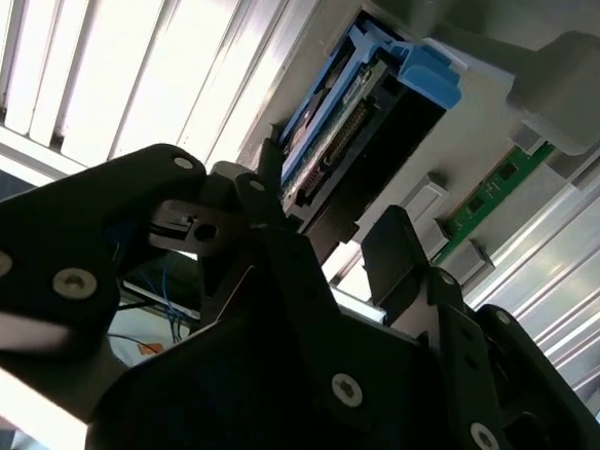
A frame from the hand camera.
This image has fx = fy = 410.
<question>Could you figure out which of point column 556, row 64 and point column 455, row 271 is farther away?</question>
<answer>Point column 455, row 271</answer>
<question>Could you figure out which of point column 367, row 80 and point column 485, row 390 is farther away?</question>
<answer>Point column 367, row 80</answer>
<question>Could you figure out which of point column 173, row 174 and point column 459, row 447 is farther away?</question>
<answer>Point column 173, row 174</answer>
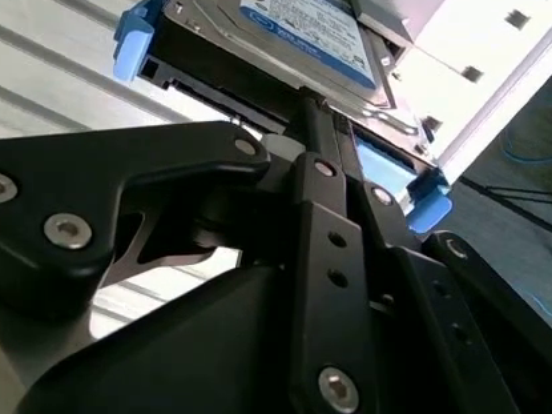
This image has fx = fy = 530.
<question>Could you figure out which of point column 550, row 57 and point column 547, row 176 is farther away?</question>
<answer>Point column 547, row 176</answer>
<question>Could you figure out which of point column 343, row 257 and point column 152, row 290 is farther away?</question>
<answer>Point column 152, row 290</answer>
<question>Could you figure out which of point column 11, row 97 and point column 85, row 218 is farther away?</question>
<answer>Point column 11, row 97</answer>
